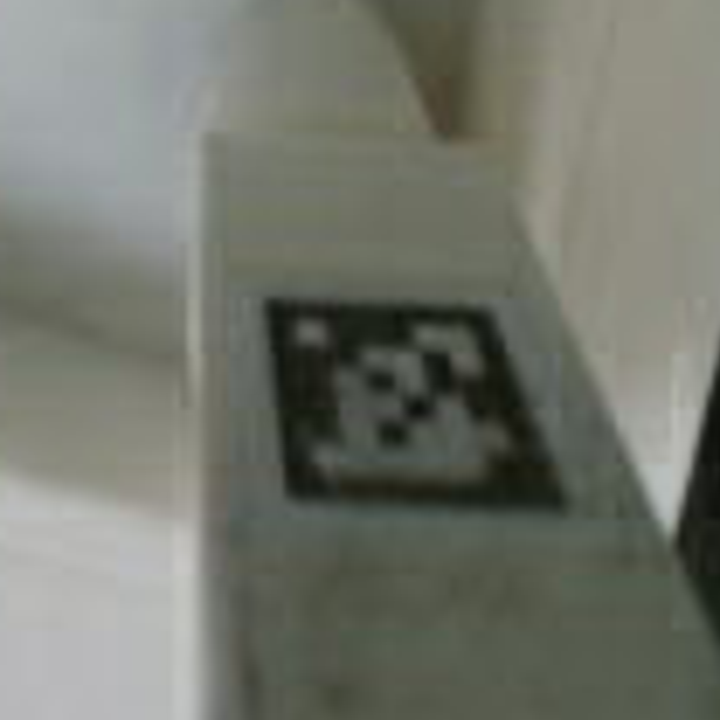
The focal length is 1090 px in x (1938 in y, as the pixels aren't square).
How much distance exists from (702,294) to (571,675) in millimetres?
69

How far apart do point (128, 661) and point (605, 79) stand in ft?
0.223

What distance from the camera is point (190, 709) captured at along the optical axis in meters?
0.136

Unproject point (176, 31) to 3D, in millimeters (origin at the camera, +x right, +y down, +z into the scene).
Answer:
(-24, -24, 141)

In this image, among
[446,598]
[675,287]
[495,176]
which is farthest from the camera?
[675,287]

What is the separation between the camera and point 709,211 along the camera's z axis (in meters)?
0.128

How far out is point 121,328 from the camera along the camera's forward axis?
149 mm

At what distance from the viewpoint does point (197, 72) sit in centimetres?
14.3

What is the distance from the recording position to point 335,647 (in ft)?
0.215

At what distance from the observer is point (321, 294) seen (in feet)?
0.311

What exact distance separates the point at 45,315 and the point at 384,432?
0.079m

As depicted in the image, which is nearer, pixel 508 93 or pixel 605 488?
pixel 605 488

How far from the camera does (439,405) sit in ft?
0.282

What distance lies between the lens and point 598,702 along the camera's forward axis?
0.221 feet

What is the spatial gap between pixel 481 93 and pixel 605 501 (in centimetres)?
6.6

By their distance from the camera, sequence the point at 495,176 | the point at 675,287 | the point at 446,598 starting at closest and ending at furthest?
the point at 446,598 < the point at 495,176 < the point at 675,287

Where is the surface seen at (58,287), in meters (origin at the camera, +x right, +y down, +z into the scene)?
(-0.041, -0.006, 0.147)

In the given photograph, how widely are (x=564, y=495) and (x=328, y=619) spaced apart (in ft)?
0.070

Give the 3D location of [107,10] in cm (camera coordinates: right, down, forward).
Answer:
(-3.3, -2.6, 13.9)

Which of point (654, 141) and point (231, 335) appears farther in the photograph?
point (654, 141)

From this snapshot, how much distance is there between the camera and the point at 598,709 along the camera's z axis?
0.066 m

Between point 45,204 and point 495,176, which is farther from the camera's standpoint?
point 45,204
